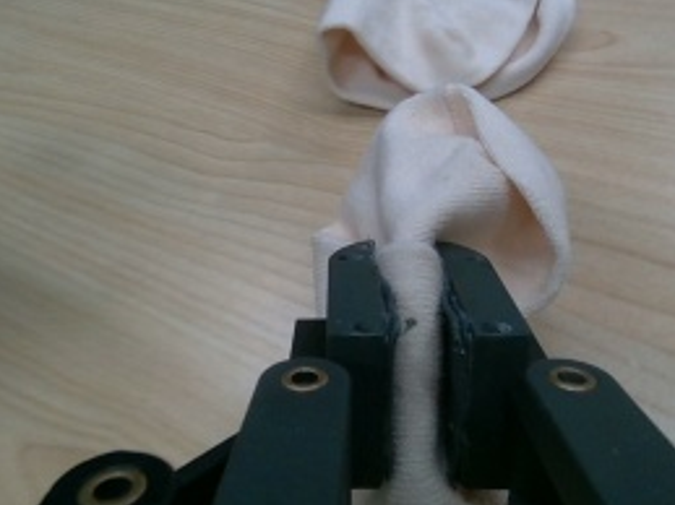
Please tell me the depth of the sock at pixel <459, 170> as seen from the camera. approx. 10.2 cm
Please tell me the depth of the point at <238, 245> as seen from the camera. approx. 19.2 cm
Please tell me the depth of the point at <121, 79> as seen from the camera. approx. 27.3 cm
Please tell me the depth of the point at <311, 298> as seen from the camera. approx. 17.2 cm
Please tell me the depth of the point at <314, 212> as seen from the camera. approx. 19.3 cm
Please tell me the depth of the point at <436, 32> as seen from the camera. approx. 20.1 cm
